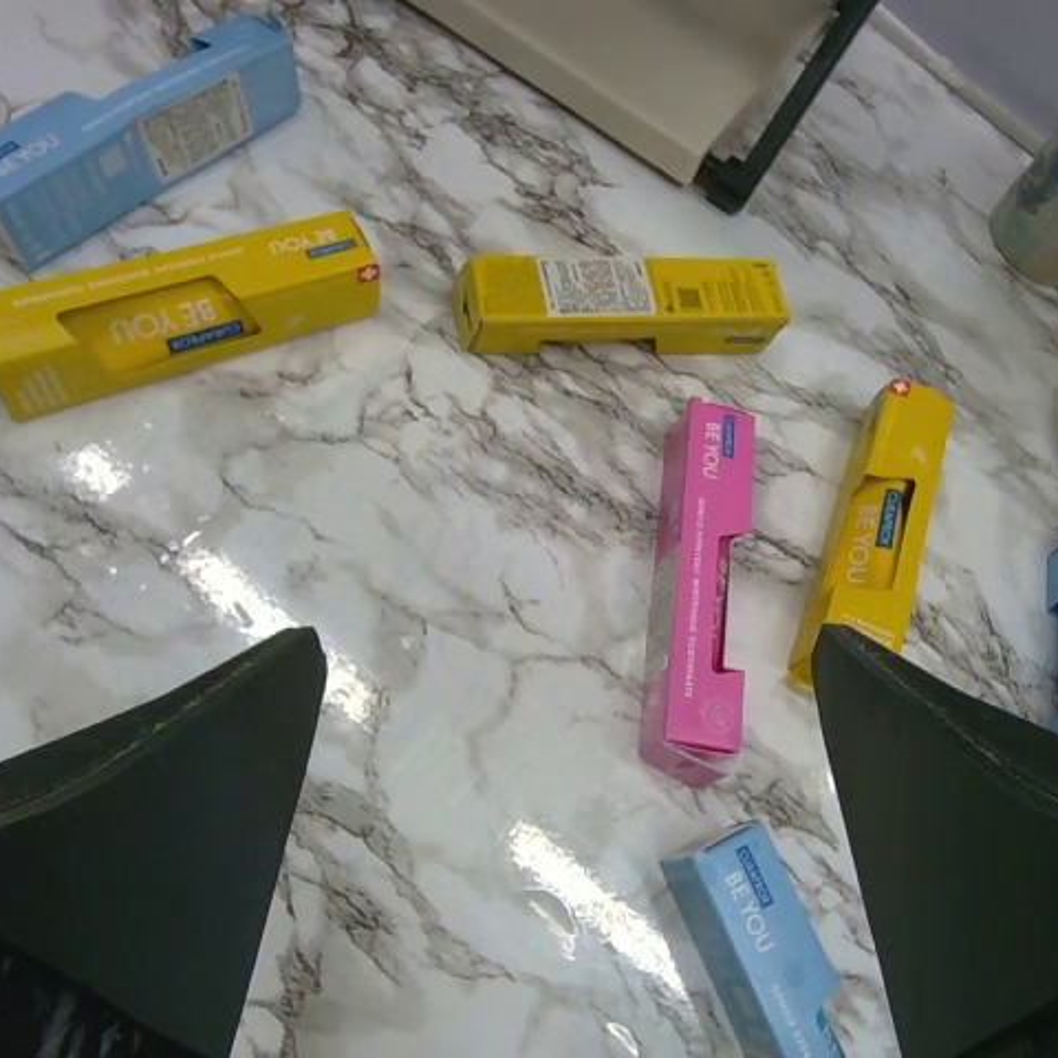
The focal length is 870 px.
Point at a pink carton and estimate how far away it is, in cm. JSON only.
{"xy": [693, 695], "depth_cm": 34.1}
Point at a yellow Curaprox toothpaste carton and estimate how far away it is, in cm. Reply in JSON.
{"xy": [87, 336], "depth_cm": 34.4}
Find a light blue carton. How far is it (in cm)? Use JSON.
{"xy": [51, 177], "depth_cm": 35.5}
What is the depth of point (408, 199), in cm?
44.6
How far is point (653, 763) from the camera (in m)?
0.356
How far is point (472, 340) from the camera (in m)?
0.406
